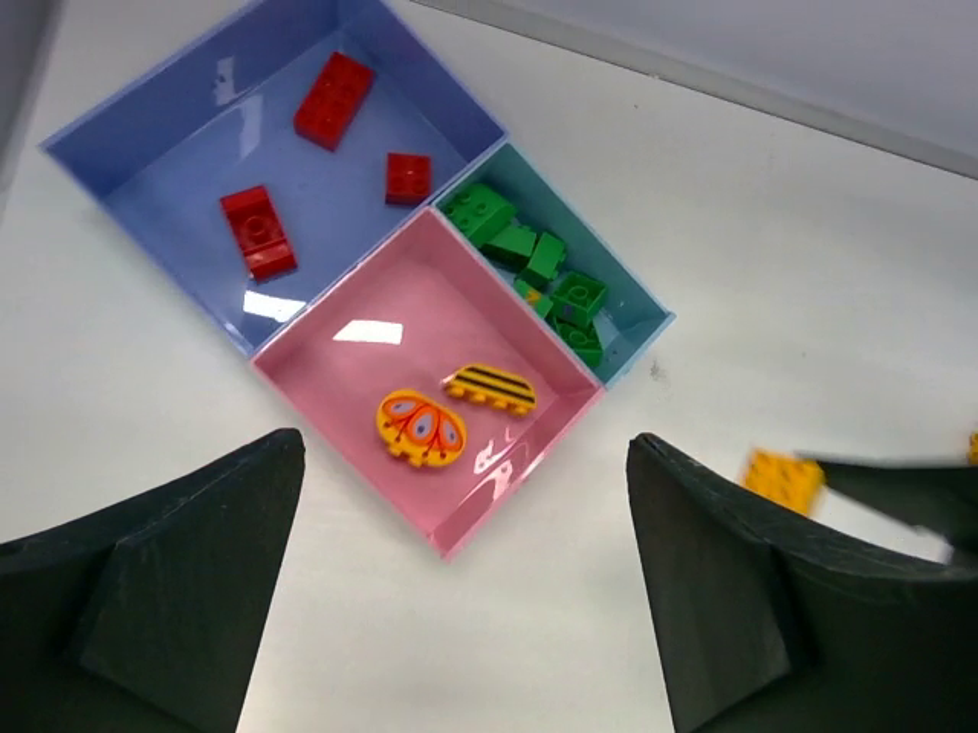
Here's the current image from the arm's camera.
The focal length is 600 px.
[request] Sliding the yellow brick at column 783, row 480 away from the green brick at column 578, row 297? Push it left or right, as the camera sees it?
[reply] Right
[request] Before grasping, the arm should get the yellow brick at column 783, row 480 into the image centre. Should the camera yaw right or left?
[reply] Right
